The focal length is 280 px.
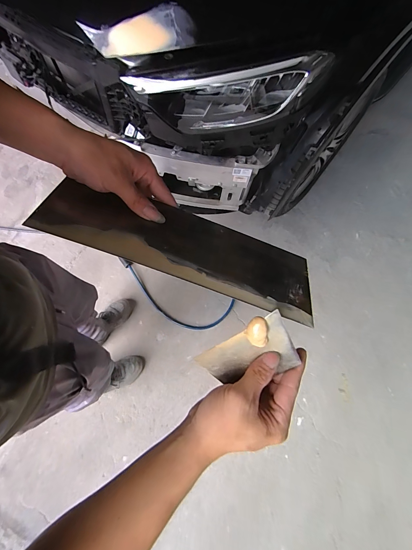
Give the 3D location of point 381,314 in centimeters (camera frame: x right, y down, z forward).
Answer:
(76.4, 15.1, 134.7)

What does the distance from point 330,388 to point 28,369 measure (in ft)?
3.949

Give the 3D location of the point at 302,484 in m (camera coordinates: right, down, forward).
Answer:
(0.337, 0.741, 1.150)

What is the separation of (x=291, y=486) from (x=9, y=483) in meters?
1.041

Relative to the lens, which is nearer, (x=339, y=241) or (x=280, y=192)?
(x=280, y=192)

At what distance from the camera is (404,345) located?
130.1cm

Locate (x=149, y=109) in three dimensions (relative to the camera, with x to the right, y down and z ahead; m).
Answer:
(-0.161, -0.464, 0.711)

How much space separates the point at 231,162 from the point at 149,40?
426 millimetres

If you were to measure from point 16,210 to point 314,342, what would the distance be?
158.9 centimetres

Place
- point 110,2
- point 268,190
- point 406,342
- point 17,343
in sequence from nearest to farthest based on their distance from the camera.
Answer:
1. point 17,343
2. point 110,2
3. point 268,190
4. point 406,342

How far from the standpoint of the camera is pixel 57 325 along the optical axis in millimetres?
488

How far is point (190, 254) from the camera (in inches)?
12.12

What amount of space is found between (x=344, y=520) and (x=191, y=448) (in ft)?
3.821

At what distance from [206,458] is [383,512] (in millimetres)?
1200

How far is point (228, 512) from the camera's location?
1.116 meters

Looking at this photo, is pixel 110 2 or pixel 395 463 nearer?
pixel 110 2

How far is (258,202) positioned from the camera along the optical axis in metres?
1.107

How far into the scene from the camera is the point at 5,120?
0.259 metres

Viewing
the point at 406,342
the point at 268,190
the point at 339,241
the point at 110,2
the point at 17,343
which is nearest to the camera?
the point at 17,343

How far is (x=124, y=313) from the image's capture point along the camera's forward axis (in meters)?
1.228

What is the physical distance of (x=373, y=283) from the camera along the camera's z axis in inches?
55.95

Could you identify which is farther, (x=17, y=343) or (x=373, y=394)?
(x=373, y=394)

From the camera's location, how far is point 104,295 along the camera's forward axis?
1305mm
